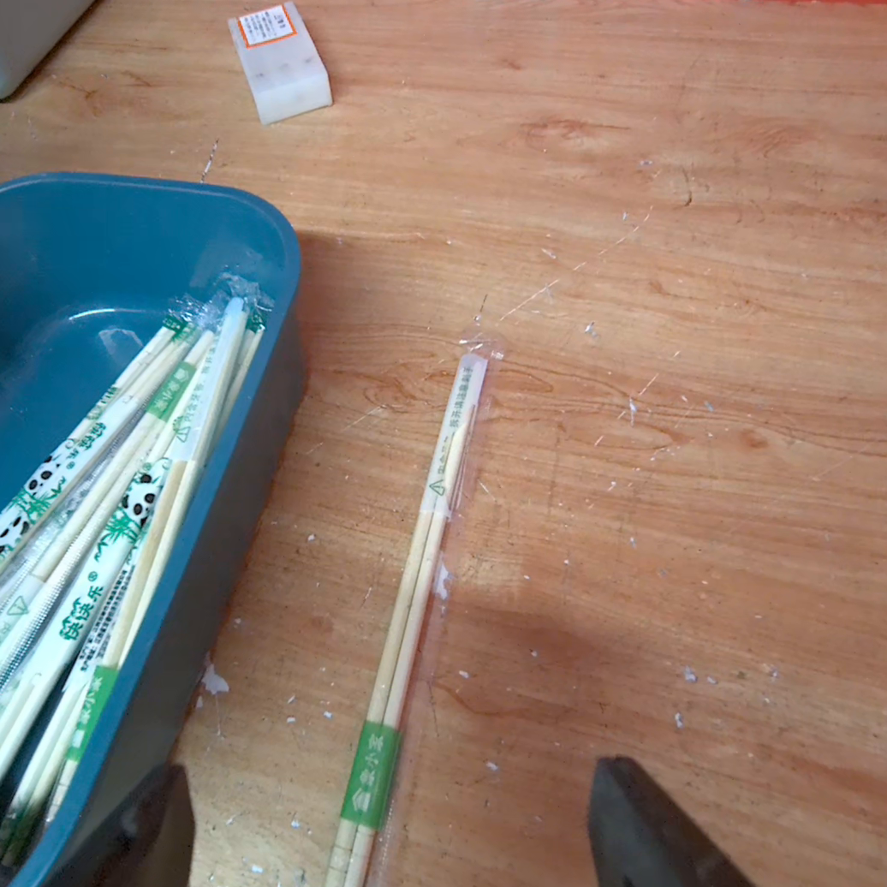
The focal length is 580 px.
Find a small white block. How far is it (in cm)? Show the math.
Position in the image: (279, 56)
Opposite edges: (245, 74), (315, 50)
Span in pixels = √((315 - 245)² + (74 - 50)²) = 74 px
Actual span ≈ 4.8 cm
Distance from the camera = focal length · actual span / span in pixels = 580 · 4.8 / 74 = 37.6 cm
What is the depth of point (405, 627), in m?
0.206
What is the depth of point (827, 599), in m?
0.201
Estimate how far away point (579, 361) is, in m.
0.258
